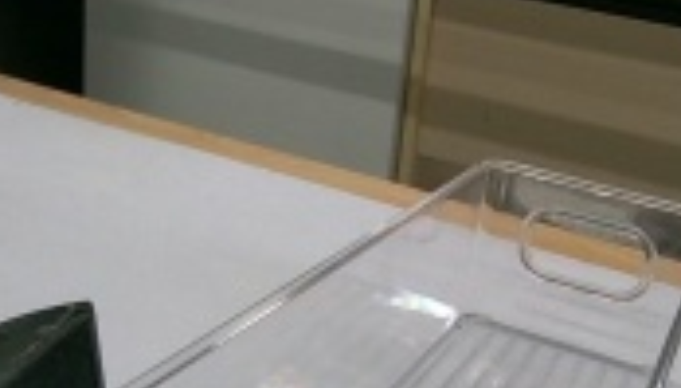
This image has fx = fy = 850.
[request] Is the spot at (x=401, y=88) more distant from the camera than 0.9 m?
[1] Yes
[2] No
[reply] [1] Yes
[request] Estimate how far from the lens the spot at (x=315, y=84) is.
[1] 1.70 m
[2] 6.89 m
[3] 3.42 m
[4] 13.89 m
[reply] [1] 1.70 m
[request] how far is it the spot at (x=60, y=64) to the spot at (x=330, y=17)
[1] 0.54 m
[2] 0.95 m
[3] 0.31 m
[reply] [1] 0.54 m
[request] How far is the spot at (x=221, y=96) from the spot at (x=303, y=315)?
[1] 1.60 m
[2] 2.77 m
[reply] [1] 1.60 m
